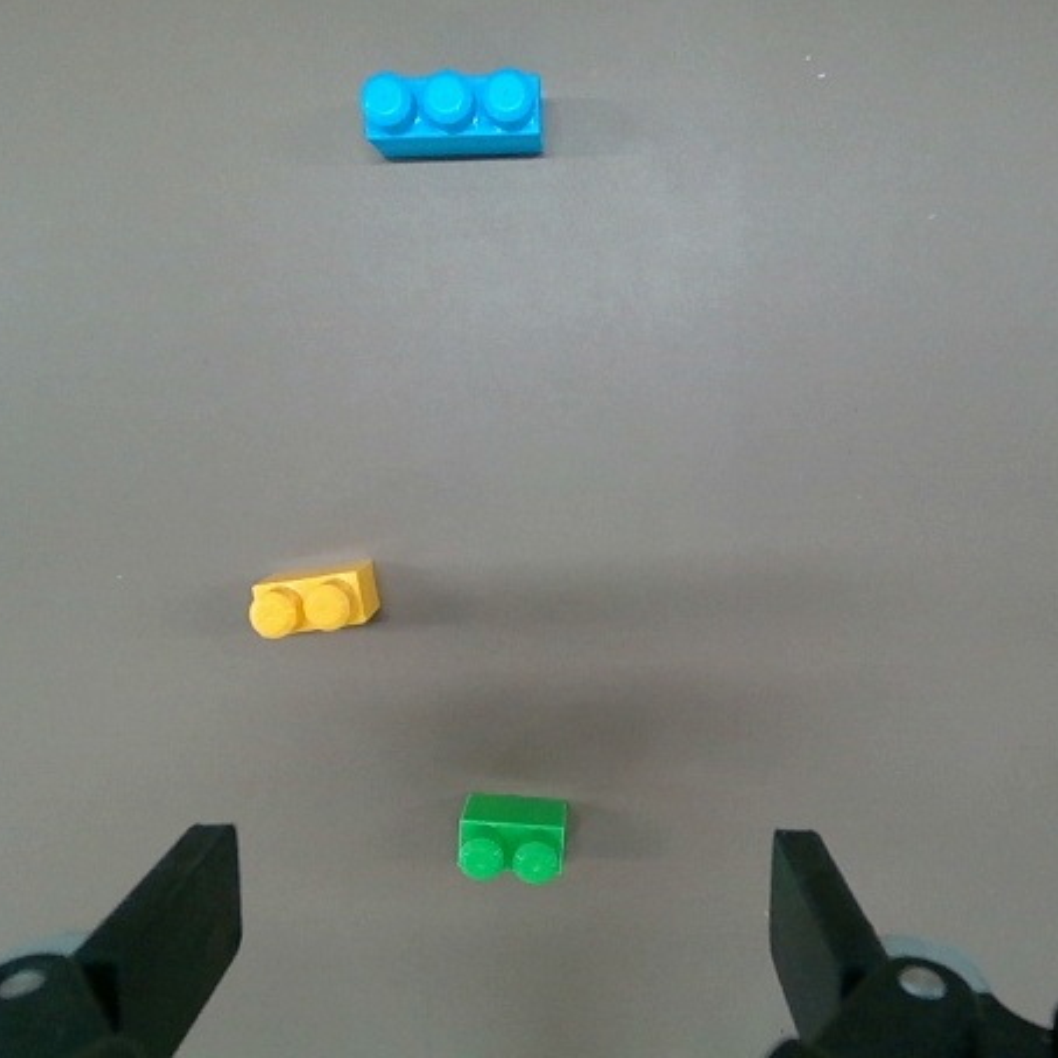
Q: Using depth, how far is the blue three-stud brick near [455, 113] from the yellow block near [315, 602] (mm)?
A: 277mm
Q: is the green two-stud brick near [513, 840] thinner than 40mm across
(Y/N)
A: N
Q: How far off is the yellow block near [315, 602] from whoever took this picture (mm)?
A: 508mm
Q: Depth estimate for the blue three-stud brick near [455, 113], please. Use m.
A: 0.476m
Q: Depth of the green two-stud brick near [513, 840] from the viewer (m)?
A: 0.531m
